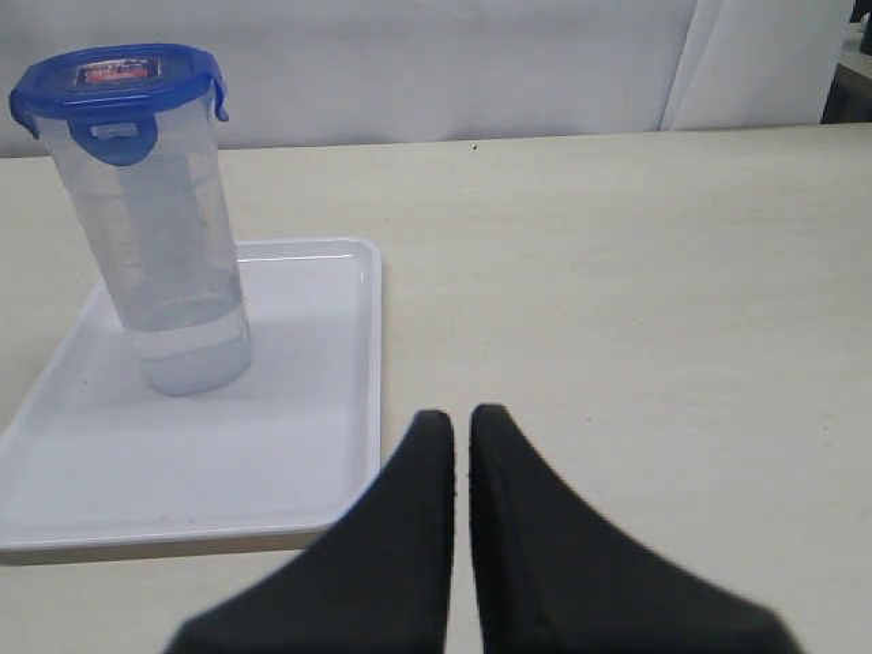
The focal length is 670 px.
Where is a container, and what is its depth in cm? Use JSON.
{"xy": [123, 112], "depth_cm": 28.0}
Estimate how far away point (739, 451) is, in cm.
35.3
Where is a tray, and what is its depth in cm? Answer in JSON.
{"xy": [113, 463], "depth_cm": 34.8}
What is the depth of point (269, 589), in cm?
6.2
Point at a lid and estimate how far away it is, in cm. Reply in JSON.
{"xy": [116, 82], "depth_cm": 29.3}
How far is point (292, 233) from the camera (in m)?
0.540
